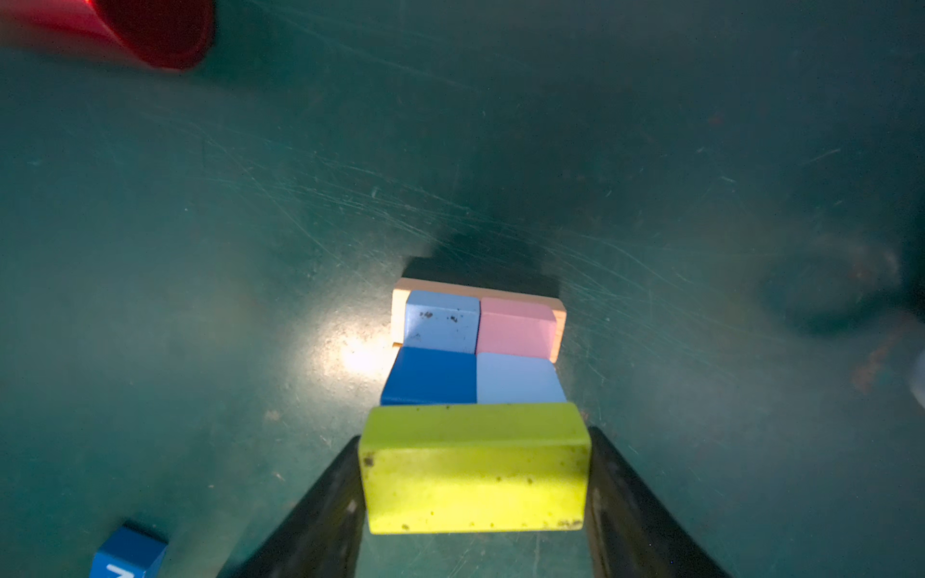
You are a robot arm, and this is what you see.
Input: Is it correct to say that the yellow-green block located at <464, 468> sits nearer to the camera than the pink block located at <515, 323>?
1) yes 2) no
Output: 1)
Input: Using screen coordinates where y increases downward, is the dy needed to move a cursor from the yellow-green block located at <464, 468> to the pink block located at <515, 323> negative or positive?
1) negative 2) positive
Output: 1)
